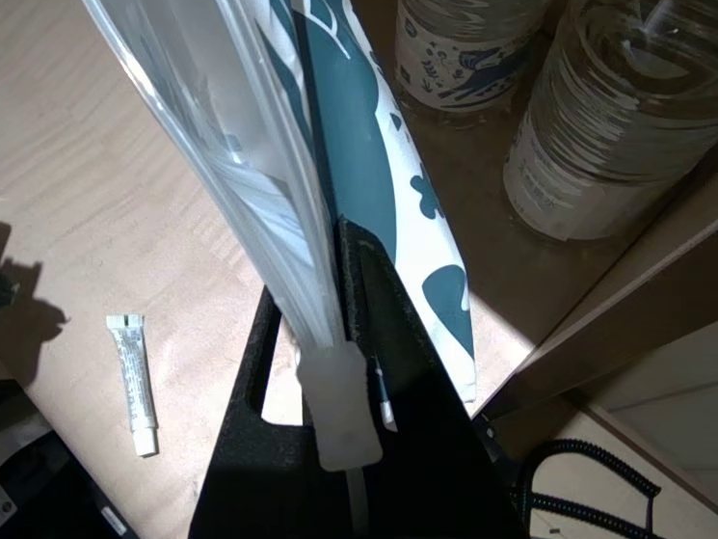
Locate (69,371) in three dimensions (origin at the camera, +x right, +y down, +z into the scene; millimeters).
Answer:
(-155, 55, 317)

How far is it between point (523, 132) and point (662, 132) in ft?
0.218

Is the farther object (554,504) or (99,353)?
(554,504)

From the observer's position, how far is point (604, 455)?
101.2cm

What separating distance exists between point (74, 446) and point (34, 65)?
0.243 meters

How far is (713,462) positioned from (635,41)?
0.814m

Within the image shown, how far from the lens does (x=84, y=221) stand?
342 millimetres

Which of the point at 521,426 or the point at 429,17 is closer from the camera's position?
the point at 429,17

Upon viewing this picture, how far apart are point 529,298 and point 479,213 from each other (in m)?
0.052

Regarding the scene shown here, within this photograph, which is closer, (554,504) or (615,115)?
(615,115)

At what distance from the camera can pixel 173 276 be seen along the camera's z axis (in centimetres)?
33.2

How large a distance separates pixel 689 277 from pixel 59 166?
330 millimetres

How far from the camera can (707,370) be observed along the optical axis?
68.5 cm

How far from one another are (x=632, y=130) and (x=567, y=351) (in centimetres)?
8.3

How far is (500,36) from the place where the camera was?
27.9cm

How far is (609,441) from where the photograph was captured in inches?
40.51

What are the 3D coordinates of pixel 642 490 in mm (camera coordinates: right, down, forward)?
(421, 331, 1000)

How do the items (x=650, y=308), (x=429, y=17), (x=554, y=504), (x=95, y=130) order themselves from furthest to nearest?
(x=554, y=504)
(x=95, y=130)
(x=429, y=17)
(x=650, y=308)

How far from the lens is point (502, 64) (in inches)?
11.81

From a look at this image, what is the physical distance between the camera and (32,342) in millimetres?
323

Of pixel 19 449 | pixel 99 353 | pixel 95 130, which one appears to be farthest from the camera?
pixel 19 449

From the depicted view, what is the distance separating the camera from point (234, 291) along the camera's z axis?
330mm

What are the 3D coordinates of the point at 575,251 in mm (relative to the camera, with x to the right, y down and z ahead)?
(110, -10, 336)
